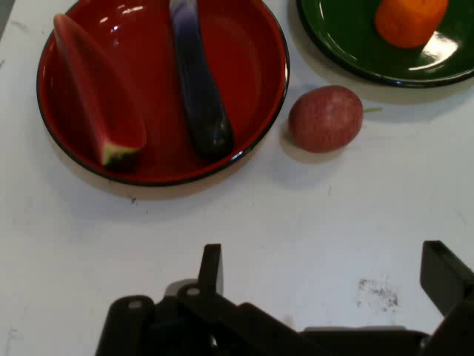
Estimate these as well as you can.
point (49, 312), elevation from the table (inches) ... 0.0
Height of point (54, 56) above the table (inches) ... 1.4
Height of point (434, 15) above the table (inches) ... 1.8
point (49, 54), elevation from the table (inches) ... 1.5
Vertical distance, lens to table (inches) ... 15.8
